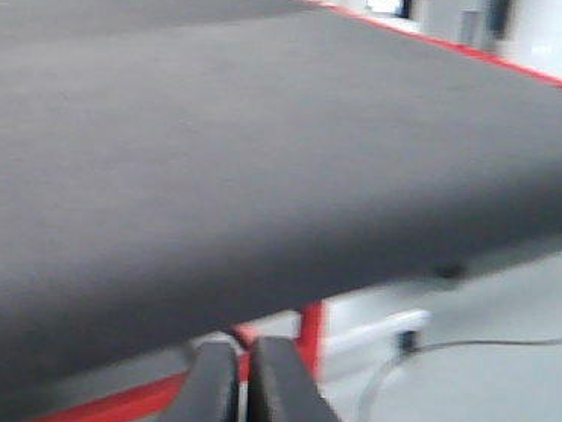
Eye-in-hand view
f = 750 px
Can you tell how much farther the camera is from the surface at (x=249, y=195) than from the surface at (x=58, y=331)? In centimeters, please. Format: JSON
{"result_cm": 14.9}
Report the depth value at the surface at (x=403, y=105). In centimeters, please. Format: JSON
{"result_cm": 83.9}
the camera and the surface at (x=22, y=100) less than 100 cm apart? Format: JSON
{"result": true}
